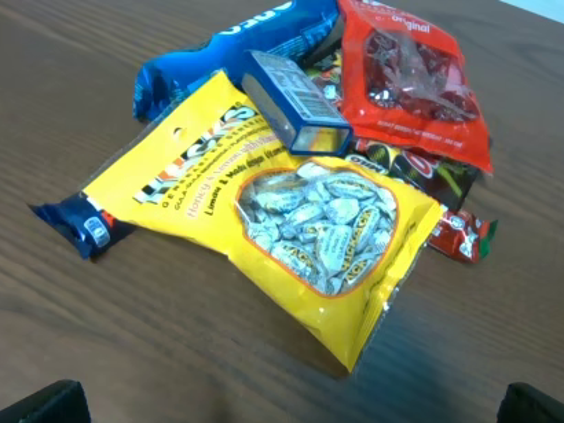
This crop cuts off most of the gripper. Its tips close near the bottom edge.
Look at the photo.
Lining my fingers up with the yellow packet @ (318, 225) takes a sideways move of 1.5 cm to the right.
In my own camera frame, to point at the blue packet @ (288, 29) I have to go up.
Measured along the approach axis, the fingertips are short of the blue packet @ (288, 29) by 27.1 cm.
Along the gripper's pointing direction, the yellow packet @ (318, 225) lies ahead of the fingertips by 13.5 cm.
